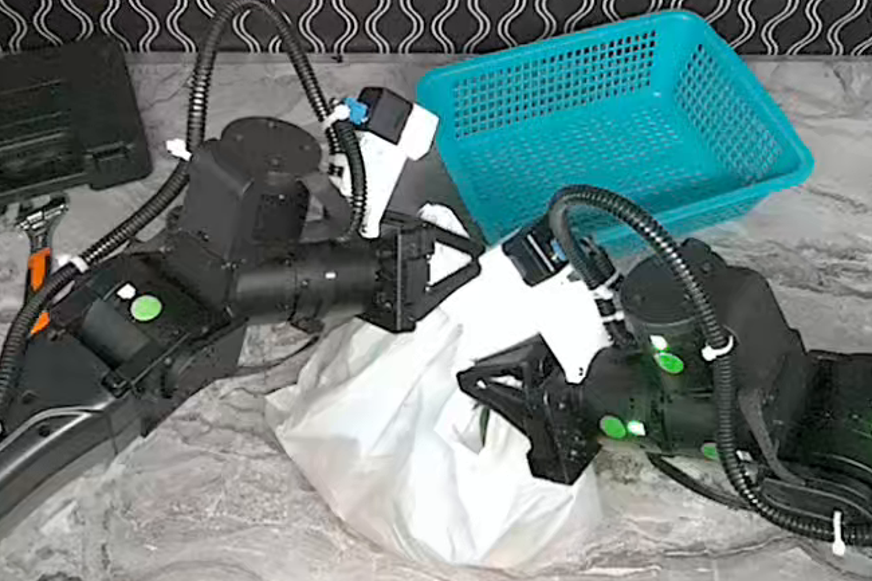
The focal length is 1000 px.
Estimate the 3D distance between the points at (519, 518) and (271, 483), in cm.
28.5
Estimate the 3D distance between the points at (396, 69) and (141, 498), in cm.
58.5
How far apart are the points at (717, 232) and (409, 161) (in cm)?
55.3
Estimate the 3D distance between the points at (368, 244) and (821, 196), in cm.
70.1
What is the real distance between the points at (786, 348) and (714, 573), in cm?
43.7
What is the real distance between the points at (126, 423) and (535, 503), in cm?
32.7
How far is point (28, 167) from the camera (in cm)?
109.0
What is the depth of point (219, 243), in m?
0.532
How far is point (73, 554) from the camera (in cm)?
86.4
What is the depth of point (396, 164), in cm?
62.6
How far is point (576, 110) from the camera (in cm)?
116.2
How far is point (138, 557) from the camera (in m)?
0.865
